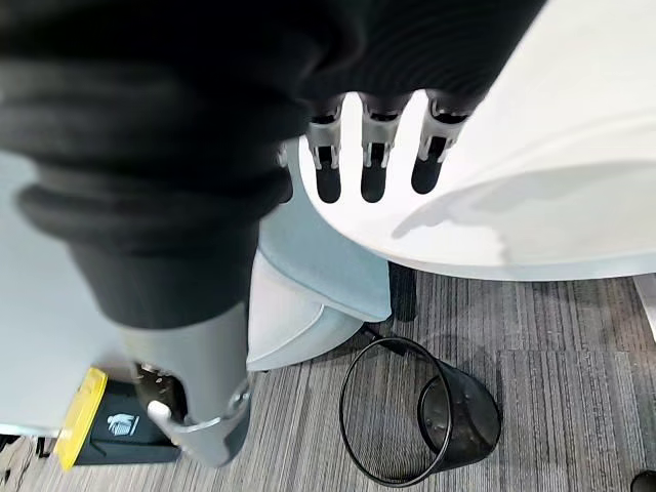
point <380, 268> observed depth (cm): 83.1
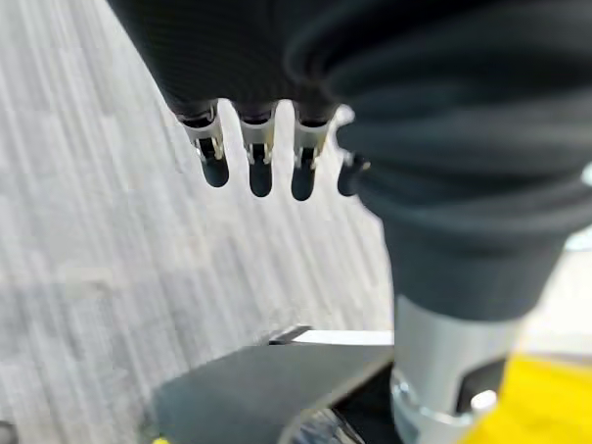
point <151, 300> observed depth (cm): 58.4
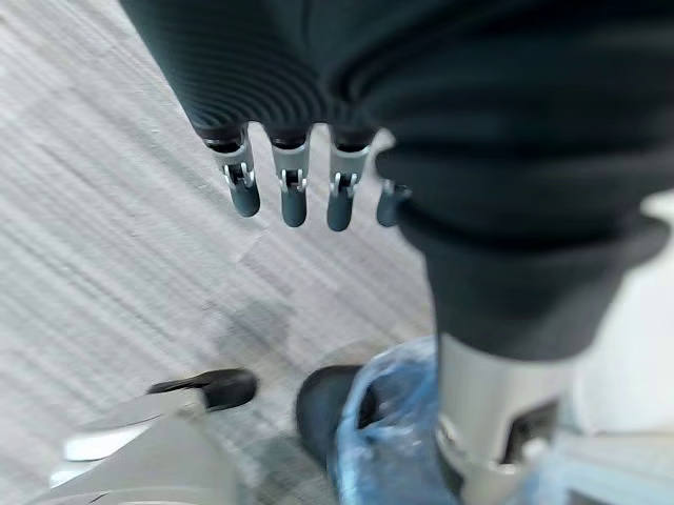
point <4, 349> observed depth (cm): 50.3
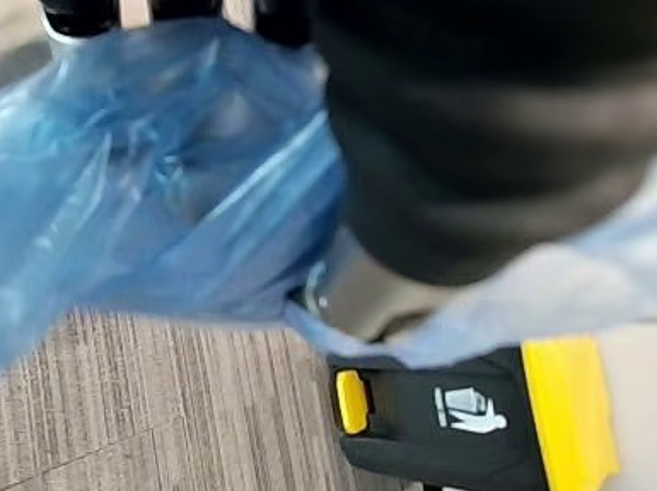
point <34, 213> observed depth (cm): 10.6
